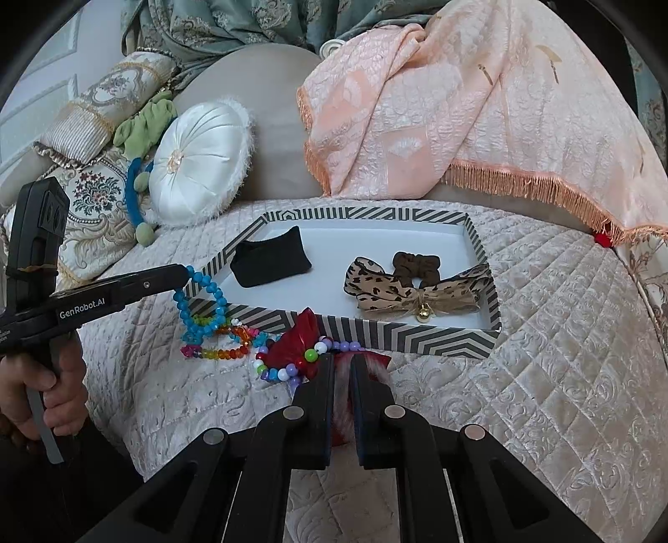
A helper must lay a rope straight from the camera to one object. Which requires the shortest rope, the red bow at pixel (x=298, y=342) or the peach fringed throw?
the red bow
With a single light equally far from each, which of the white round cushion at pixel (x=196, y=163) or the black pouch would shade a tinier patch of the surface behind it?
the black pouch
Towing the red bow at pixel (x=298, y=342) and the black pouch away from the lens together, is the black pouch the trailing one?
no
Were the wrist camera rolled upside down about its lens axis, would the leopard bow at pixel (x=409, y=293) show up to the right or left of the black pouch?
left
Working left-to-right across the frame, which of the black pouch and the peach fringed throw gets handled last, the black pouch or the peach fringed throw?
the peach fringed throw
